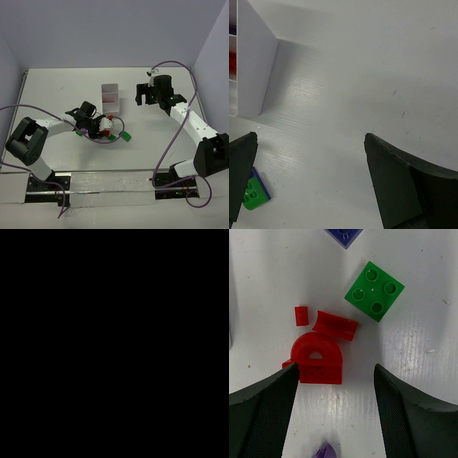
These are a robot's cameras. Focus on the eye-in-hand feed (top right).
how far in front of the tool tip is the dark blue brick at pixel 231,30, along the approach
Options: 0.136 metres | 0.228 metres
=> 0.228 metres
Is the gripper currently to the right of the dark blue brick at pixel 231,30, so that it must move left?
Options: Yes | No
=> Yes
